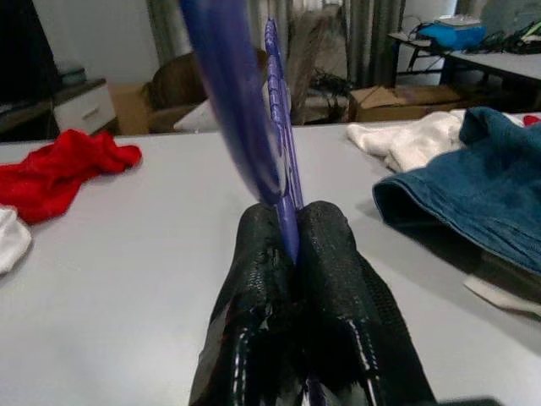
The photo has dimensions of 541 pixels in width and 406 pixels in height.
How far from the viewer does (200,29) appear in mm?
54

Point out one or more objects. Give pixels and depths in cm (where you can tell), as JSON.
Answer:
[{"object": "thin purple-blue plastic hanger", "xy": [282, 182]}, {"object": "white garment", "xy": [418, 139], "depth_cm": 52.4}]

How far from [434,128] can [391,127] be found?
75mm

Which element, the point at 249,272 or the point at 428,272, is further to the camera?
the point at 428,272

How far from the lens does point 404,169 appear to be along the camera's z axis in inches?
18.01

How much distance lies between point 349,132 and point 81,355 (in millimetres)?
512

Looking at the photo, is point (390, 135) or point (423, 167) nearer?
point (423, 167)

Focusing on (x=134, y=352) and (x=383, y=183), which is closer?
(x=134, y=352)

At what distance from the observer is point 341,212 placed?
8.9 centimetres

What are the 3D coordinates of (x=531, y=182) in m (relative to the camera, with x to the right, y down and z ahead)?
(0.236, -0.015, 0.309)

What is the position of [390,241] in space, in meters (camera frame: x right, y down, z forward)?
(0.122, 0.043, 0.349)

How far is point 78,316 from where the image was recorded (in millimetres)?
287

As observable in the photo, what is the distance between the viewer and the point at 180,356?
249mm

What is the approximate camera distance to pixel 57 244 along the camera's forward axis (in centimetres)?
38.1

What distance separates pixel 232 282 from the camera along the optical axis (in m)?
0.065

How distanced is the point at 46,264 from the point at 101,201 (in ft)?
0.427

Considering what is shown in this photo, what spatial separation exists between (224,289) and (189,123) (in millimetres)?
1311

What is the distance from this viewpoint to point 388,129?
1.960 feet
